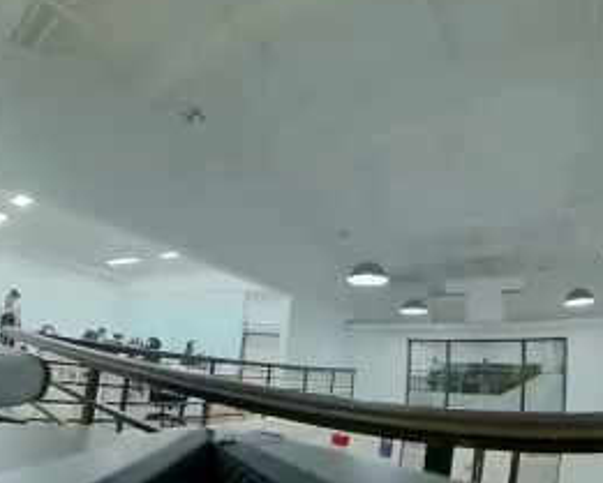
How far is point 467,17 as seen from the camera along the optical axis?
2459 millimetres

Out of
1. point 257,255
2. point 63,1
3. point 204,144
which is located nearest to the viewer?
point 63,1

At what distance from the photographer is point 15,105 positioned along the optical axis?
2.162 metres

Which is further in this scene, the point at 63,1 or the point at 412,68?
the point at 412,68

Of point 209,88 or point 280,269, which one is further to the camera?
point 280,269

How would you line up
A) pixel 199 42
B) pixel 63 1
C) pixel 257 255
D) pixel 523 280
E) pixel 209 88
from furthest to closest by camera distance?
pixel 523 280
pixel 257 255
pixel 209 88
pixel 199 42
pixel 63 1

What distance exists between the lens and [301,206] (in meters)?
5.212

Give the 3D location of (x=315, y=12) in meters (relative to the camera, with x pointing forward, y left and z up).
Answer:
(2.489, -0.177, 1.756)

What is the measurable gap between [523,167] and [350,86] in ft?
8.037

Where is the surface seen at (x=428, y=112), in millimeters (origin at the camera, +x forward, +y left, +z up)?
(3460, -1301, 1278)

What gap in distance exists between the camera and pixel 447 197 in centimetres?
482.5

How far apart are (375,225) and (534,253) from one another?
9.063ft

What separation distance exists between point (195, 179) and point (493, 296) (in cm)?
511.2

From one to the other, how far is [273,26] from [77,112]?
6.152 feet

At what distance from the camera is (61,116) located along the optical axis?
2.499 metres

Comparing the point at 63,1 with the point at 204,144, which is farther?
the point at 204,144

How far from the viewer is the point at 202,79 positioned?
3.077 metres

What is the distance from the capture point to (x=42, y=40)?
2171 mm

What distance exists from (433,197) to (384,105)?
1884mm

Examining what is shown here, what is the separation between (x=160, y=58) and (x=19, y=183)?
168.6 centimetres

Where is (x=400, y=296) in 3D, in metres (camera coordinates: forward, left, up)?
(6.482, -1.835, -0.996)

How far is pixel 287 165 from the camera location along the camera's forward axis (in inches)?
171.21

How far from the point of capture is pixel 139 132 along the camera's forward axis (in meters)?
3.134
